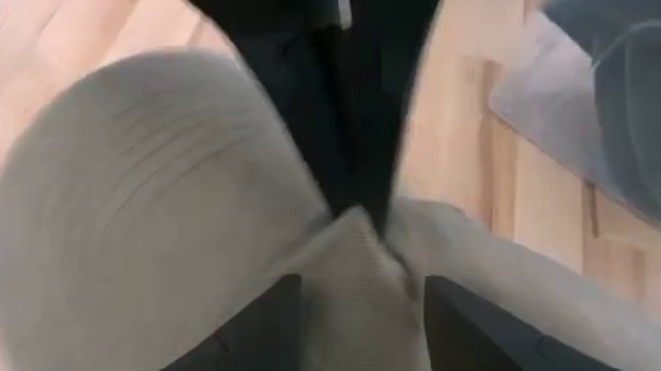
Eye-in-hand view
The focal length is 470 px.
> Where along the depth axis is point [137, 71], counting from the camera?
14.4 cm.
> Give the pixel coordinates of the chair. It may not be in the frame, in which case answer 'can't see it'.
can't see it
